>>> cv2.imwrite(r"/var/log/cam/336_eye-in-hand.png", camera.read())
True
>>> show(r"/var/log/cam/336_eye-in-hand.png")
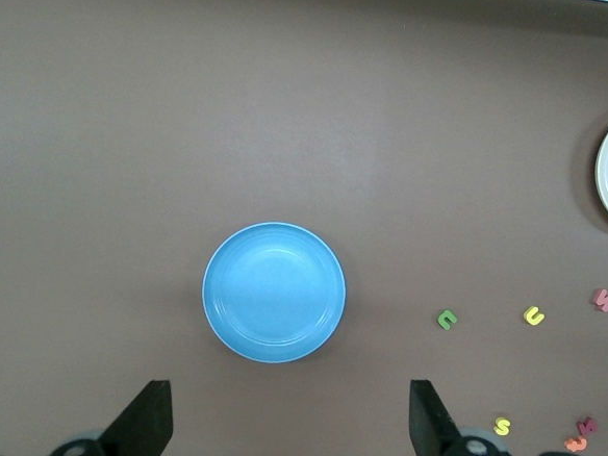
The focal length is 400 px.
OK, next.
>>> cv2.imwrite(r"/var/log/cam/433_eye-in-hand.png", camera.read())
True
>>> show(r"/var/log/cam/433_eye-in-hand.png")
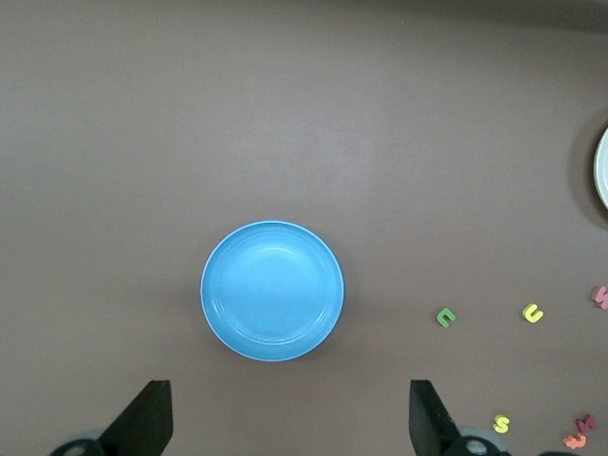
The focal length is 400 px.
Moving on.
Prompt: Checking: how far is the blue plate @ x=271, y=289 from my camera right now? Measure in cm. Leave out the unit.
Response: 57.9

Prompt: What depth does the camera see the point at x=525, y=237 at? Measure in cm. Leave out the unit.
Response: 58.4

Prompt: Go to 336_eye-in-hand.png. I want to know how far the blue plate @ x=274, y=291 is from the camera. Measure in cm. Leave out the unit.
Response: 57.9

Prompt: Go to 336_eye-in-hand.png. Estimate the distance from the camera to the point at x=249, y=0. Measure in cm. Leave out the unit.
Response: 56.7

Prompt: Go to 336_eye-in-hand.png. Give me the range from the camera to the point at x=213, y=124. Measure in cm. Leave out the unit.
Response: 57.3

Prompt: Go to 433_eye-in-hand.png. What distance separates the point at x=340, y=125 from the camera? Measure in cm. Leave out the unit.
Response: 57.4

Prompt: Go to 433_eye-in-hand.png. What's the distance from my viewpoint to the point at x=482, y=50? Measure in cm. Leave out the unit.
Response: 57.2

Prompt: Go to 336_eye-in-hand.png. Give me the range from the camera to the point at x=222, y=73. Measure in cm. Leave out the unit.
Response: 57.0

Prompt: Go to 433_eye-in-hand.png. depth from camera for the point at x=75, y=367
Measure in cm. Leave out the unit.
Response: 58.5

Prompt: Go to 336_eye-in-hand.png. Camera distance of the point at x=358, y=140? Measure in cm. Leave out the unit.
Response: 57.7

